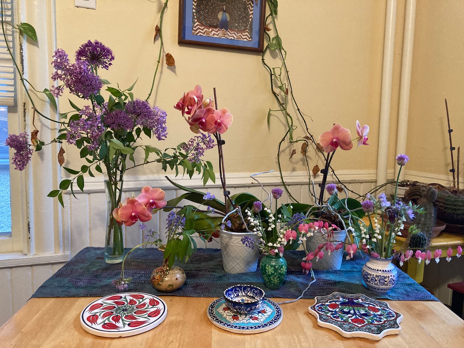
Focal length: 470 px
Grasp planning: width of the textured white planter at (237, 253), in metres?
0.11
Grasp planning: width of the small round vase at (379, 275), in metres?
0.08
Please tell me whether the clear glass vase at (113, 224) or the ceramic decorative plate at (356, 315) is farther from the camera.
clear glass vase
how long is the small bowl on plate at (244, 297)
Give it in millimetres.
90
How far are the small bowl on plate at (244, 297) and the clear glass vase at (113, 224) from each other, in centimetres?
43
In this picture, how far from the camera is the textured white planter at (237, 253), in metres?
1.26
